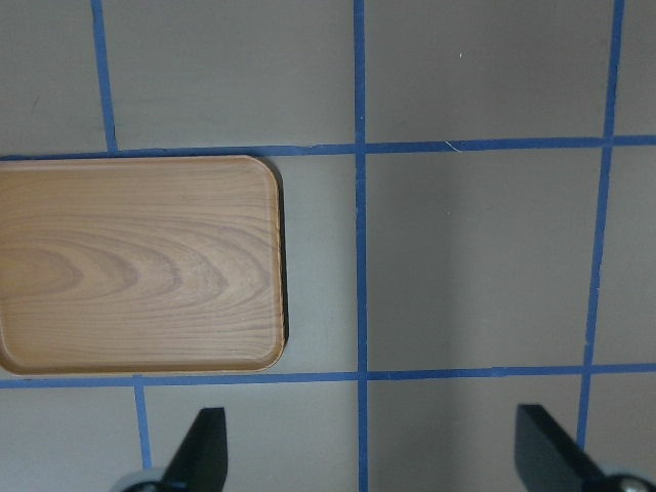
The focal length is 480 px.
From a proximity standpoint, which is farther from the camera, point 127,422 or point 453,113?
point 127,422

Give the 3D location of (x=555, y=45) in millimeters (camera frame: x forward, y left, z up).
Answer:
(449, -212, 192)

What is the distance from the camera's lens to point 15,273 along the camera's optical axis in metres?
0.490

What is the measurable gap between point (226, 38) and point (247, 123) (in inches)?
3.14

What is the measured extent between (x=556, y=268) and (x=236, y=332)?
0.340 meters

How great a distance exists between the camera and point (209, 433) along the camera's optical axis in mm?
130

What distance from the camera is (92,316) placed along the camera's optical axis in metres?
0.500

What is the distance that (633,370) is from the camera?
1.689 feet

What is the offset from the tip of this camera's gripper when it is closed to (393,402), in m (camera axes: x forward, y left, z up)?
(0.361, -0.056, -0.112)

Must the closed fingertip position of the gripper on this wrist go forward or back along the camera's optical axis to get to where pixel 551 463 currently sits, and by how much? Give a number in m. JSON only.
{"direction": "back", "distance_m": 0.038}

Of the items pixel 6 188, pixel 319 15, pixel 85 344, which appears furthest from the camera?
pixel 85 344

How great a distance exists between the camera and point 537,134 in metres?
0.466

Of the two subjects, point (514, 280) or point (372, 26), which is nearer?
point (372, 26)

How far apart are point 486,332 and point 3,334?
0.513 m

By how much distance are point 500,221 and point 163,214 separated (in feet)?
1.119

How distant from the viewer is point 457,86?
17.98 inches

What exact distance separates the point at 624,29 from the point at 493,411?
16.02 inches

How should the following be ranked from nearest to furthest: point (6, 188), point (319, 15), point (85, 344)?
1. point (319, 15)
2. point (6, 188)
3. point (85, 344)

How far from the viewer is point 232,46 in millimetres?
450

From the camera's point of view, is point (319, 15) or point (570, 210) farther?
point (570, 210)

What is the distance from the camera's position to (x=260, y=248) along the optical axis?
0.486 meters

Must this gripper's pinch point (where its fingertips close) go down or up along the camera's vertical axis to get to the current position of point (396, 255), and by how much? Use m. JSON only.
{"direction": "up", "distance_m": 0.049}

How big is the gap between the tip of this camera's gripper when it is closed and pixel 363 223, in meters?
0.333

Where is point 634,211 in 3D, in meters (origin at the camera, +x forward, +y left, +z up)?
(0.481, -0.308, 0.037)

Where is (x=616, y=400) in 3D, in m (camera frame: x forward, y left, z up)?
(0.522, -0.314, -0.168)

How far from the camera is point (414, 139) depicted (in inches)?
18.37

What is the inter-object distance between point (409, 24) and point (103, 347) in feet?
1.484
